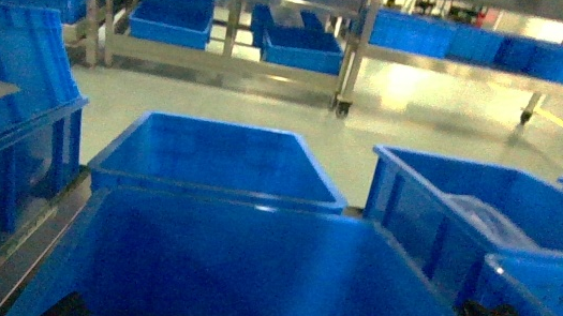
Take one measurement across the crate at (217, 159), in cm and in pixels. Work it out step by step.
Real size ≈ 32.6 cm
Edges: (105, 148), (324, 171)
Apparent size = √((324 − 105)² + (171 − 148)²) = 220 px
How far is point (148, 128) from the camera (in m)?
0.858
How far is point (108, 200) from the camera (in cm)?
45.7
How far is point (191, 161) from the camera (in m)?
0.923
